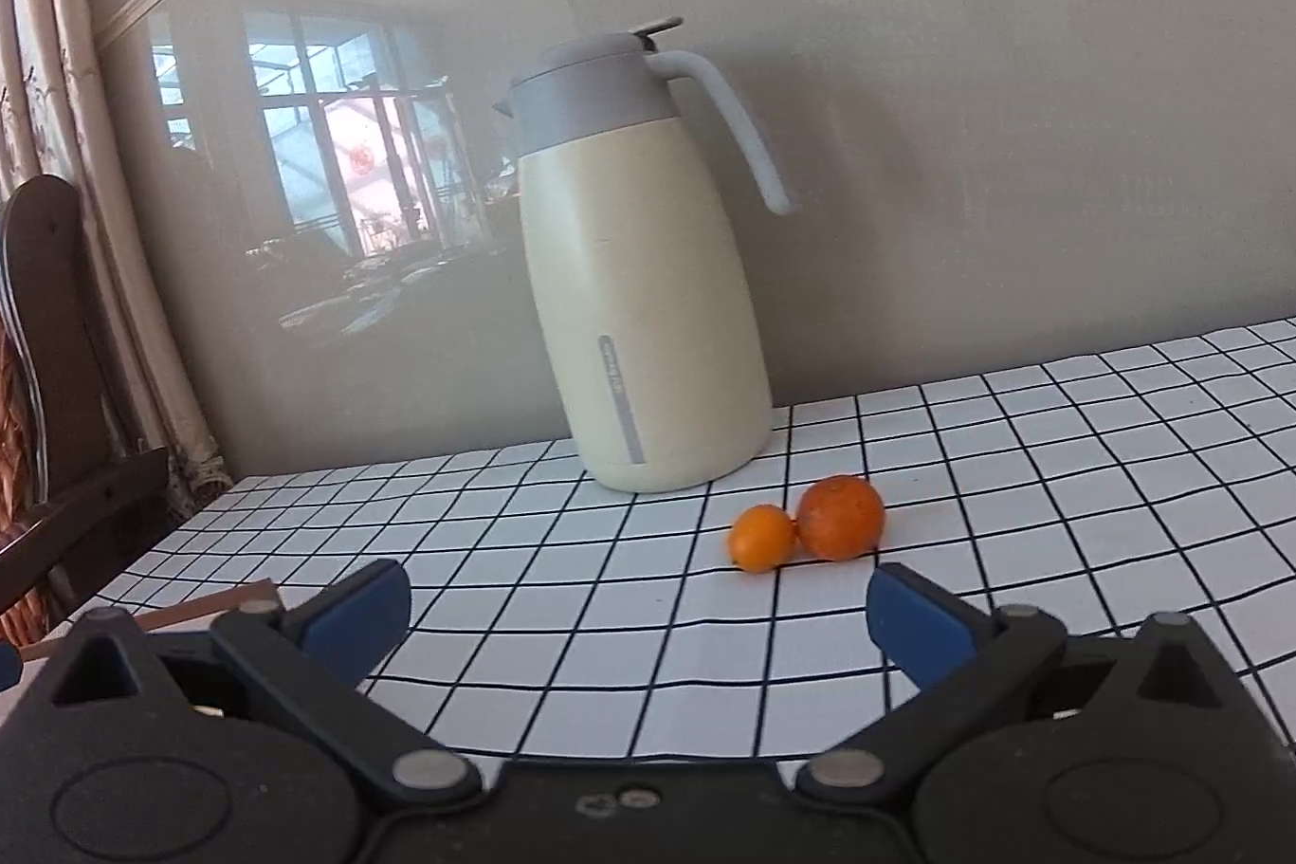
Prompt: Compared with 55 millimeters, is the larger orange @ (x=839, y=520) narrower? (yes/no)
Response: Yes.

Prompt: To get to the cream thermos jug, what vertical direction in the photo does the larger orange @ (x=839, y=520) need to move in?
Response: Up.

